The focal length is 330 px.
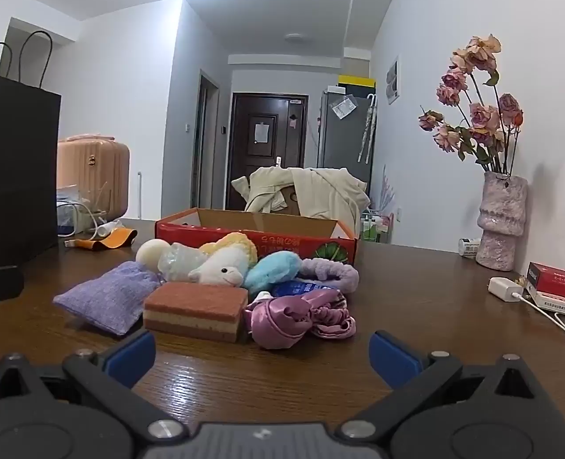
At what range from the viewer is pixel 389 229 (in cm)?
225.1

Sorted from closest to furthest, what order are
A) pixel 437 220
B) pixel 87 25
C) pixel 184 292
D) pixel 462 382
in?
pixel 462 382 < pixel 184 292 < pixel 437 220 < pixel 87 25

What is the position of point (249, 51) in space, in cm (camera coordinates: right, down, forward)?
(-45.3, -265.2, 435.4)

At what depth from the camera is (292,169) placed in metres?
1.433

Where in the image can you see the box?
(258, 237)

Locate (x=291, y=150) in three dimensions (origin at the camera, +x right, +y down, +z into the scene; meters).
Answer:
(0.148, -1.221, 4.956)

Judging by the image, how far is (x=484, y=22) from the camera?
2.677ft

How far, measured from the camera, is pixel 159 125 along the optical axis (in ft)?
9.385

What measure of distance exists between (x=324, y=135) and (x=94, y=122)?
238.3 centimetres

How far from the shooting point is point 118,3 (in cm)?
254.5

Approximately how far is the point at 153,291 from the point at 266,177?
3.742 feet

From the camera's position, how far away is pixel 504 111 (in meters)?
0.579

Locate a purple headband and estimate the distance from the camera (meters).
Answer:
(328, 275), 0.432 meters

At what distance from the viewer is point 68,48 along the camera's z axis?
2.760m

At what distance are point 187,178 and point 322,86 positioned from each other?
2.564m

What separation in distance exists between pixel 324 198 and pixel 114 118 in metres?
2.575

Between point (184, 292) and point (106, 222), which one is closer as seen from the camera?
point (184, 292)

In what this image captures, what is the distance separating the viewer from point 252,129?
4.955 metres

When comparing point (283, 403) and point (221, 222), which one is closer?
point (283, 403)
